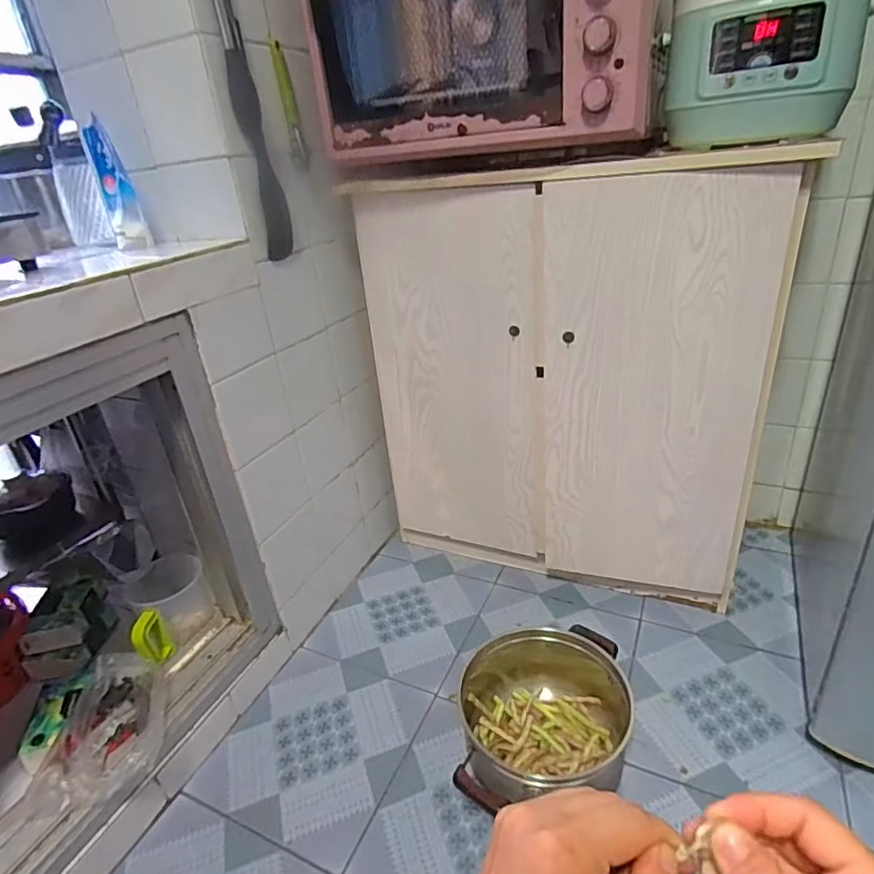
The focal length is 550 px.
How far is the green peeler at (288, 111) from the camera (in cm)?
89.4
